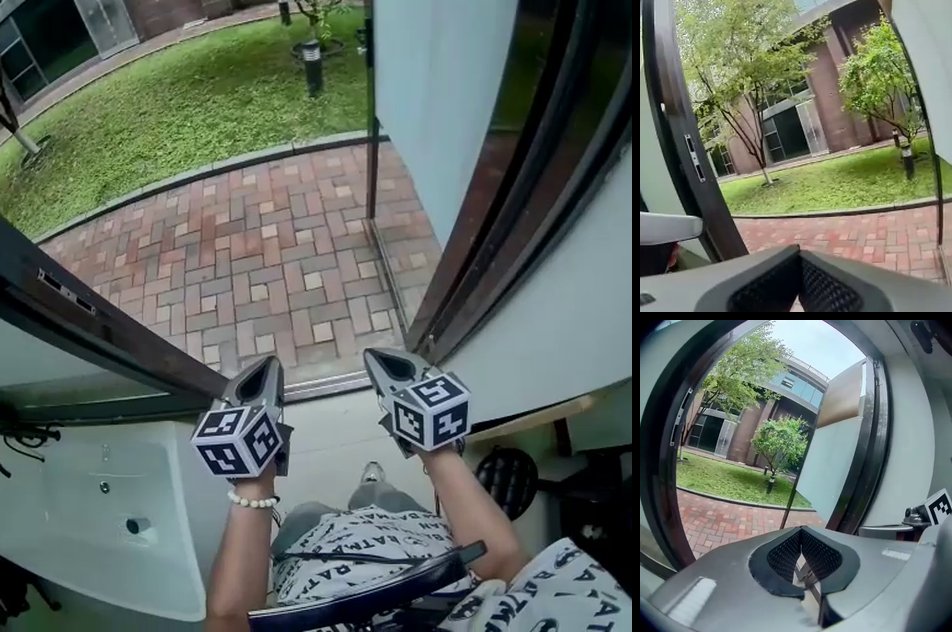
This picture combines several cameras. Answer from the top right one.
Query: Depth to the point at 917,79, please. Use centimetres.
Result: I'd say 70.8 centimetres.
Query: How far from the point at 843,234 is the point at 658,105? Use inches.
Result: Close to 71.2 inches.
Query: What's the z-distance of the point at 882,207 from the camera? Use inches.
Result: 68.6 inches.
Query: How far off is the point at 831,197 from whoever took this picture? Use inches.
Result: 102.5 inches from the camera.
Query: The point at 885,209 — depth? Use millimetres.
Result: Close to 1713 millimetres.
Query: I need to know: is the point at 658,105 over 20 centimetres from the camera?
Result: yes
